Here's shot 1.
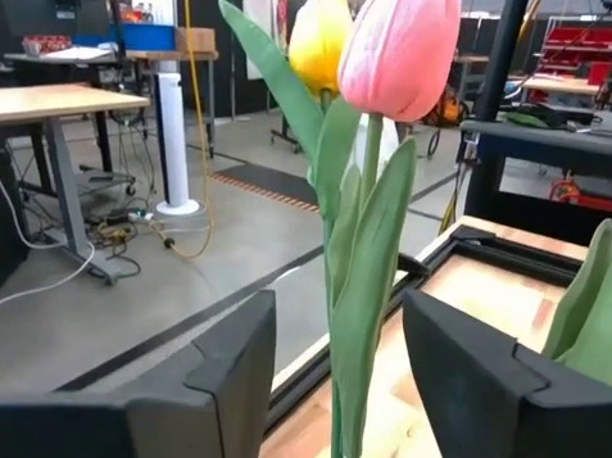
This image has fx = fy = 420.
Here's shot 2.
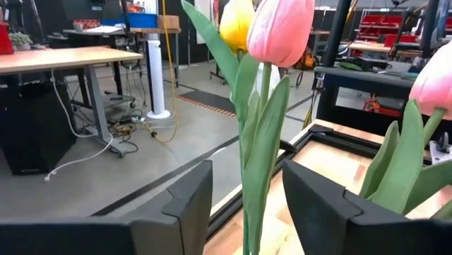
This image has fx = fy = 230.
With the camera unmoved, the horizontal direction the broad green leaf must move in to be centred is left.
